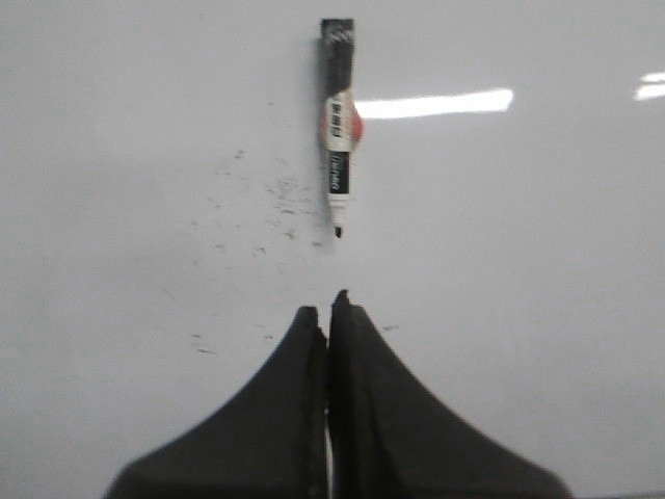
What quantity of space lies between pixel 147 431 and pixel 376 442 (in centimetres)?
36.8

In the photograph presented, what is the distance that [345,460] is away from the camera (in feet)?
0.289

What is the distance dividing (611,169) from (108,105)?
1.150ft

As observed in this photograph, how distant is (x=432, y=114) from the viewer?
0.354 metres

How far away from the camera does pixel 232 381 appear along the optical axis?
378mm

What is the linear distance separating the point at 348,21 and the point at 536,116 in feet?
0.485

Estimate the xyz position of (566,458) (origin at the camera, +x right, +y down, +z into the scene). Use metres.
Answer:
(0.182, 0.181, 0.400)

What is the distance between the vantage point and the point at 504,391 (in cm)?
39.0

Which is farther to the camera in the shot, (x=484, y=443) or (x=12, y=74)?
(x=12, y=74)

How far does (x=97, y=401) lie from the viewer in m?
0.377

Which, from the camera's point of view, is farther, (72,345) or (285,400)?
(72,345)

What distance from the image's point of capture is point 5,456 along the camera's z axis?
382mm

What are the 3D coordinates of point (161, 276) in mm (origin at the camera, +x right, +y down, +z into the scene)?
(-122, 35, 363)

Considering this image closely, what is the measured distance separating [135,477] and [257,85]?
0.316m

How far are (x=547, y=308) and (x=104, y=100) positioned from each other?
1.129 ft

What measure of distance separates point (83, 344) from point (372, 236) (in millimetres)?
222

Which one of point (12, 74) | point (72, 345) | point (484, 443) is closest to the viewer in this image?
point (484, 443)

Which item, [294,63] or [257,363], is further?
[257,363]

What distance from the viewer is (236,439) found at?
0.065 meters

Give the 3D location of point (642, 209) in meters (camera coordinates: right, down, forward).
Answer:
(0.224, -0.012, 0.372)

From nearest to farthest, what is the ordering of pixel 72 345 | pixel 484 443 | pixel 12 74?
pixel 484 443 < pixel 12 74 < pixel 72 345

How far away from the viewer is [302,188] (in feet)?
1.176

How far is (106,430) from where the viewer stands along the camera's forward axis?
1.251 feet
